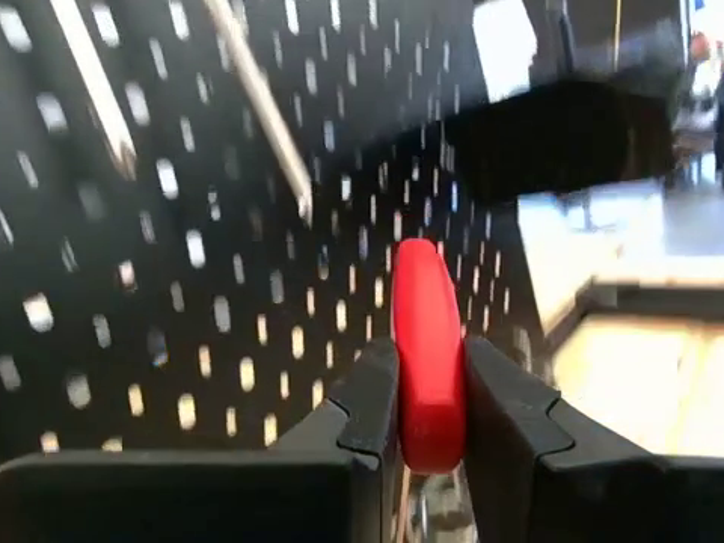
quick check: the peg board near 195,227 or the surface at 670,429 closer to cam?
The peg board near 195,227, I think.
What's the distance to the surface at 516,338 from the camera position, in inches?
Estimated at 13 in.
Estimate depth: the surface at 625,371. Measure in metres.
0.48 m from the camera.
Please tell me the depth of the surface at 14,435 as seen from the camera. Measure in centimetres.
It's 14 cm away.
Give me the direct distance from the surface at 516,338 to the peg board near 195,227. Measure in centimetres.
Estimated: 22 cm.
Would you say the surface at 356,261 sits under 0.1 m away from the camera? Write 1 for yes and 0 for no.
0
